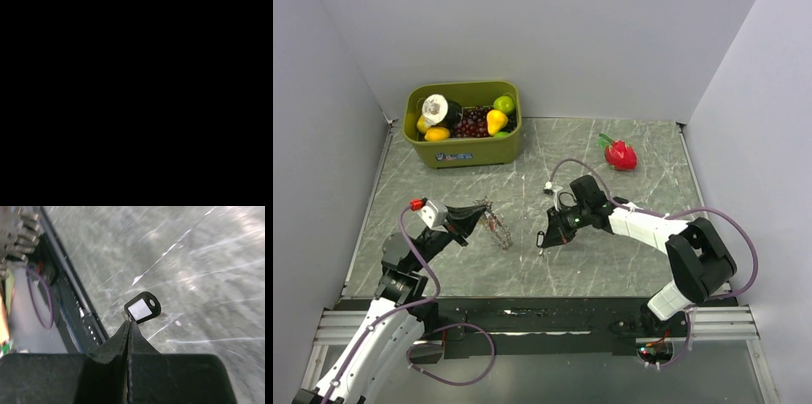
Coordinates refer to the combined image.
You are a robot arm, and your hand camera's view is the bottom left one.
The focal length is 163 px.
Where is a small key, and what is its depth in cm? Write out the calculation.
Position in the image: (141, 308)
Opposite edges: (136, 296), (148, 320)
Apparent size = √((148 − 136)² + (320 − 296)²) = 27 px
Actual size ≈ 2.3 cm
Depth = focal length × actual size ÷ apparent size = 163 × 2.3 ÷ 27 = 13.9 cm
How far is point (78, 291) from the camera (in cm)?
34.0
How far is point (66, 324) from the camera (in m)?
0.378
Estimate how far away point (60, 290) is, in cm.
37.9
